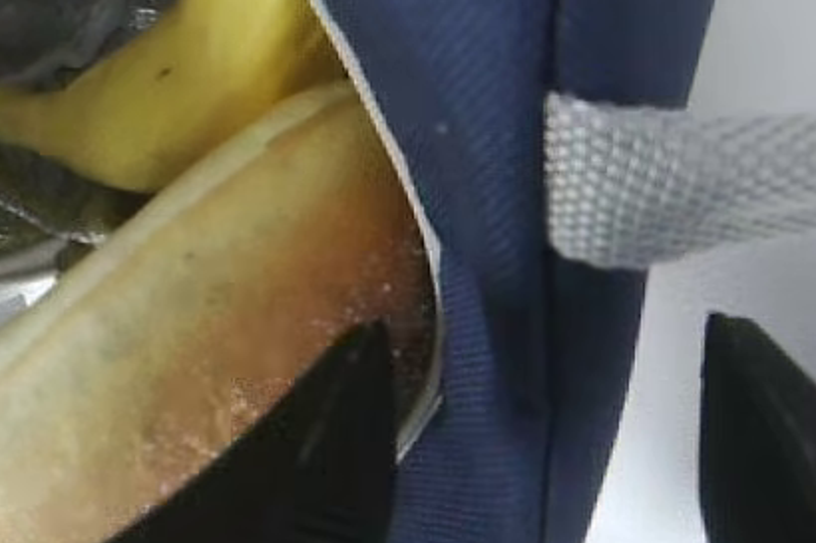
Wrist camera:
Input: how do i move the hand so it points straight at the banana at (241,44), left/right and up/down
In centimeters, please. Round it. Answer in a sentence.
Output: For the TCP to aim directly at the banana at (241,44), the required in-plane correction is 6 centimetres to the left and 2 centimetres up.
Input: How far must you still advance to be level with the bread at (122,382)? In centimeters, please. Round it. Answer in a sentence.
Output: In the gripper's forward direction, the gap from the tips to the bread at (122,382) measures 4 centimetres.
Input: Quick one: depth of the banana at (241,44)? In centimeters, please. Round it. Answer in a sentence.
Output: The camera is separated from the banana at (241,44) by 20 centimetres.
